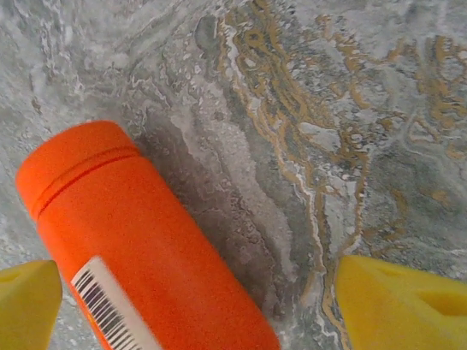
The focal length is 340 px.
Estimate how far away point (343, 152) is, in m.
0.124
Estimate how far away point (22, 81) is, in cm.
20.0
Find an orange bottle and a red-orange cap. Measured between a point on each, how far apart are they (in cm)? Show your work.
Orange bottle: pixel (154, 288), depth ≈ 10.4 cm
Red-orange cap: pixel (91, 145), depth ≈ 12.4 cm
Gap in the image plane ≈ 5.2 cm
Depth gap = 12.4 - 10.4 = 2.0 cm
Straight-line distance = √(gap in the image plane² + depth gap²) = √(5.2² + 2.0²) = 5.6 cm
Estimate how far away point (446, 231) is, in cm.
11.0
